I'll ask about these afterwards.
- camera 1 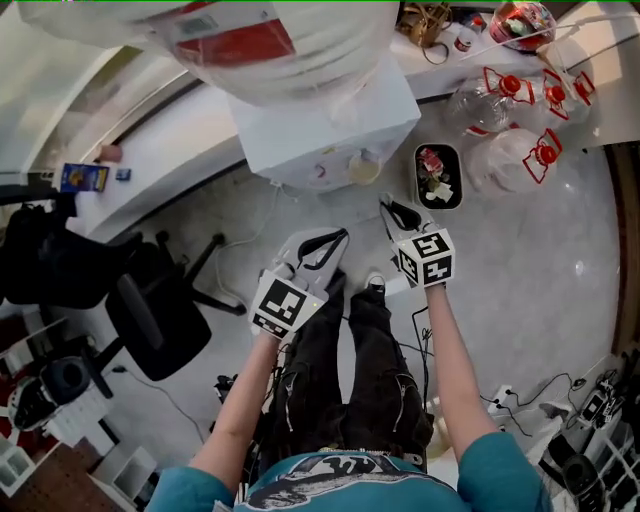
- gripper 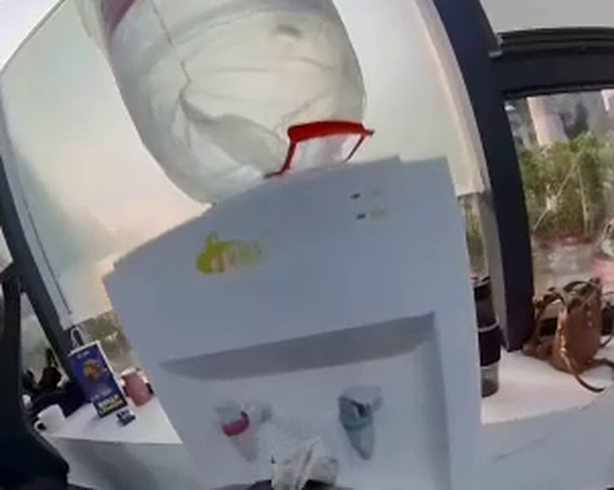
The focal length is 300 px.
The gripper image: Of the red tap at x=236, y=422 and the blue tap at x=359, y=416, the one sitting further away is the red tap.
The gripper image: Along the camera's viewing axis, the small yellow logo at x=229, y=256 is 21.2 centimeters out.
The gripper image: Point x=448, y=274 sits 18.5 centimeters from the camera.
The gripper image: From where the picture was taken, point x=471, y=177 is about 73.7 centimeters away.
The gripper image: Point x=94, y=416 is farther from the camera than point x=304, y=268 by 73.0 centimeters.
